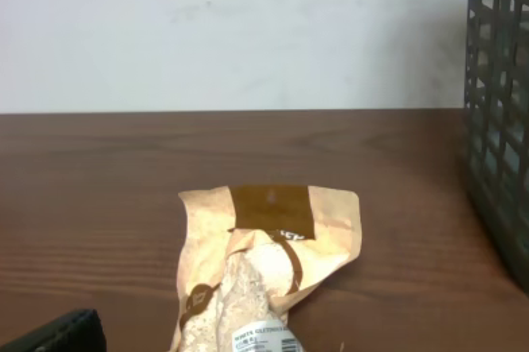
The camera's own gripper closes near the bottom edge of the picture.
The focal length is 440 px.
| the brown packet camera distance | 33.2 centimeters. |
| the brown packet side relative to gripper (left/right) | Left. |
